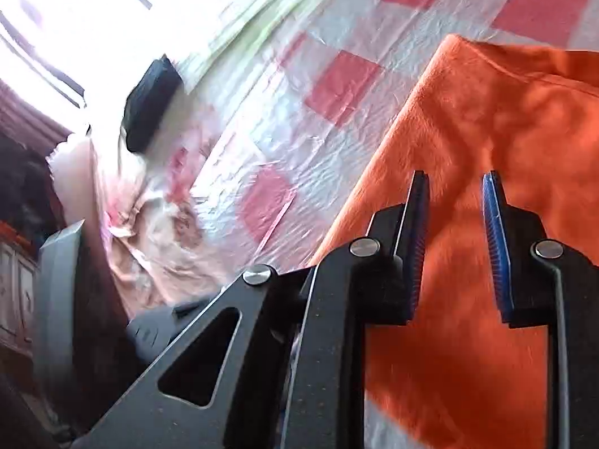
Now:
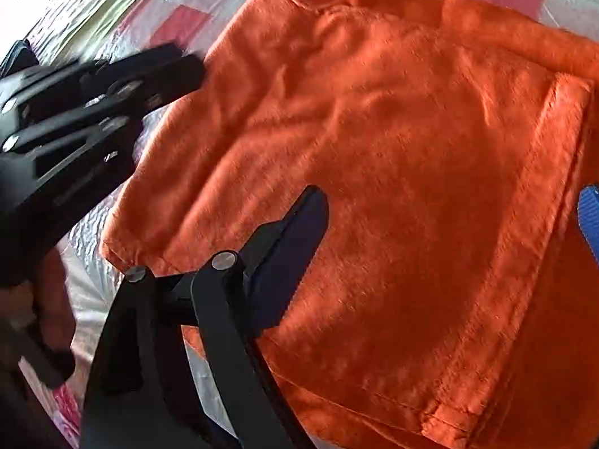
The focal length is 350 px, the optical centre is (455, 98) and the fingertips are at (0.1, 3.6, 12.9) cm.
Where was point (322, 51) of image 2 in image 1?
[535, 128]
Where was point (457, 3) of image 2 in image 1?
out of view
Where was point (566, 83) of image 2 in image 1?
out of view
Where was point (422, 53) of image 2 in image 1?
out of view
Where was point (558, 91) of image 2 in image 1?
out of view
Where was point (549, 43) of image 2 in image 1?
out of view
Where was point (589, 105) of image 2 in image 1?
out of view
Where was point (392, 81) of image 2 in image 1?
out of view
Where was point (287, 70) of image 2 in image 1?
[495, 148]
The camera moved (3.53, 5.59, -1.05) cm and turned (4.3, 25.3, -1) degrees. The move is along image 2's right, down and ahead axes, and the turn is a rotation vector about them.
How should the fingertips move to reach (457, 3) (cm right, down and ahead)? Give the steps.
Match in image 1: out of view, so can't triangulate
Depth ~ 19.7 cm
Right of the camera ~ 0.1 cm
Down from the camera ~ -5.5 cm
Offset = (right, down, depth) - fingertips = (0.1, -5.5, 19.7) - (0.1, 3.6, 12.9) = (0.0, -9.1, 6.8) cm
Between the fingers? no
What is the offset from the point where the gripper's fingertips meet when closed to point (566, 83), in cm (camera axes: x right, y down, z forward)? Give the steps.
Match in image 1: out of view, so can't triangulate
Depth ~ 16.4 cm
Right of the camera ~ 5.4 cm
Down from the camera ~ -0.7 cm
Offset = (right, down, depth) - fingertips = (5.4, -0.7, 16.4) - (0.1, 3.6, 12.9) = (5.3, -4.3, 3.5) cm
Between the fingers? no
